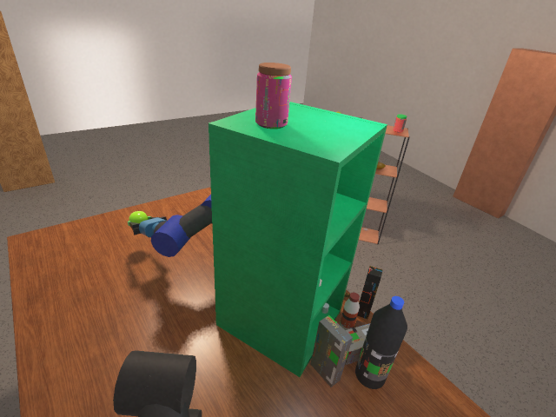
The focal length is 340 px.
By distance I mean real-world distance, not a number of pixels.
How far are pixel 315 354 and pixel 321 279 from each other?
21.5cm

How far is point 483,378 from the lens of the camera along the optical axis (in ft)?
6.064

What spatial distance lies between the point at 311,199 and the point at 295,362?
1.725 ft

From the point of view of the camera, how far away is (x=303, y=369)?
0.975m

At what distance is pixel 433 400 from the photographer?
93.5cm

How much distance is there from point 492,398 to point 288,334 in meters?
1.529

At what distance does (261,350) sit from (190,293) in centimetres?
34.9

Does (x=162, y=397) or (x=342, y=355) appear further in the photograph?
(x=342, y=355)

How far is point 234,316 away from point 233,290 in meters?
0.106

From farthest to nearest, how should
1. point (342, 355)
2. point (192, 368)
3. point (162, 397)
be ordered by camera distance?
point (342, 355) → point (192, 368) → point (162, 397)

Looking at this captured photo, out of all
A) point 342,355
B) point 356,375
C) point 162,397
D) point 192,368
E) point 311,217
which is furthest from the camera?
point 356,375

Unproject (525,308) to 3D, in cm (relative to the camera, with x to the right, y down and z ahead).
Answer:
(170.3, 69.1, 231.4)

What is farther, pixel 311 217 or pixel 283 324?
pixel 283 324

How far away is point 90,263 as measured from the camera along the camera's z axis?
129.4 cm

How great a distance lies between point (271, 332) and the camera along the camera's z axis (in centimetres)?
94.6

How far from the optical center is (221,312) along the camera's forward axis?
3.424 feet

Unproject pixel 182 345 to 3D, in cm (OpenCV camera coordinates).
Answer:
(-29.3, 41.8, 102.5)

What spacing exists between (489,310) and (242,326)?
6.629 ft

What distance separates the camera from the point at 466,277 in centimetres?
254.4

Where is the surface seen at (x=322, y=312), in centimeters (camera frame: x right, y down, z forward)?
(15.3, 35.5, 114.9)

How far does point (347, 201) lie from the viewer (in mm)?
934

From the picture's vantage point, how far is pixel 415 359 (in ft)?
3.420
